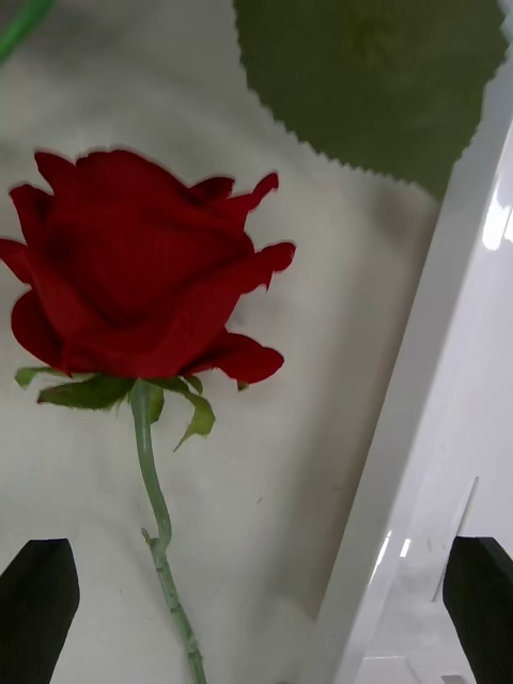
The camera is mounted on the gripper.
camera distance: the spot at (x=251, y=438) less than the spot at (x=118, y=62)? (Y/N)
N.
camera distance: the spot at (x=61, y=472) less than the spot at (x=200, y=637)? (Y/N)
Y.
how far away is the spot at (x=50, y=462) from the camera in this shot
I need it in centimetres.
The spot at (x=50, y=462) has a depth from the camera of 16.3 centimeters.
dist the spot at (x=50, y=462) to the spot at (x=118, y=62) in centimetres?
Between the spot at (x=50, y=462) and the spot at (x=118, y=62), the distance is 14.7 centimeters.
